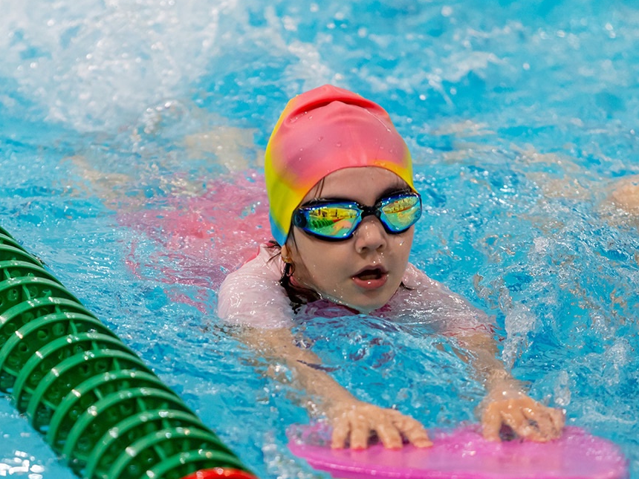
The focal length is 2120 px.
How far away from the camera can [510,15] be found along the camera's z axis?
11.6 metres

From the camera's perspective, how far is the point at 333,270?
241 inches

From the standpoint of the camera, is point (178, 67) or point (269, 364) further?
point (178, 67)

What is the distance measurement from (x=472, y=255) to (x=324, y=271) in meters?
1.65

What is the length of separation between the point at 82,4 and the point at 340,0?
1.59 metres

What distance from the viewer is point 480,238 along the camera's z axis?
789cm

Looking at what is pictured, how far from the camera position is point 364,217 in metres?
5.97

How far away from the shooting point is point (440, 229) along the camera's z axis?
8.10m

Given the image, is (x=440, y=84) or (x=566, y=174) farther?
(x=440, y=84)

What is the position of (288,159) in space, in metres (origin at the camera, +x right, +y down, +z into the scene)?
(-0.09, -0.24, 6.26)

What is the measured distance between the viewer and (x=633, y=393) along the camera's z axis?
5.97m

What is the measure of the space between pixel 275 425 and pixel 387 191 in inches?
35.7

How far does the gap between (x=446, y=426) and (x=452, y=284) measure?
6.80 feet

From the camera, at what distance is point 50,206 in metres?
7.98

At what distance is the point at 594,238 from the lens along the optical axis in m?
7.55

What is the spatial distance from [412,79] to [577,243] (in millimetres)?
3228

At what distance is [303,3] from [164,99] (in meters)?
2.00

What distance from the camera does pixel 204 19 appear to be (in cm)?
1078

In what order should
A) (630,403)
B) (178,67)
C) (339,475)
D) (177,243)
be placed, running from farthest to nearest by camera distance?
(178,67) → (177,243) → (630,403) → (339,475)

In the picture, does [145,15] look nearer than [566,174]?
No

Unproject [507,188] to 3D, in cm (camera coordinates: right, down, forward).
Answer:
(76, -21, 851)

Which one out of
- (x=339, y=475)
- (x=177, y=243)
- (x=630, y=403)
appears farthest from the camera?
(x=177, y=243)

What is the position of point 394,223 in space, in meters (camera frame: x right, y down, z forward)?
(0.21, -0.04, 5.99)
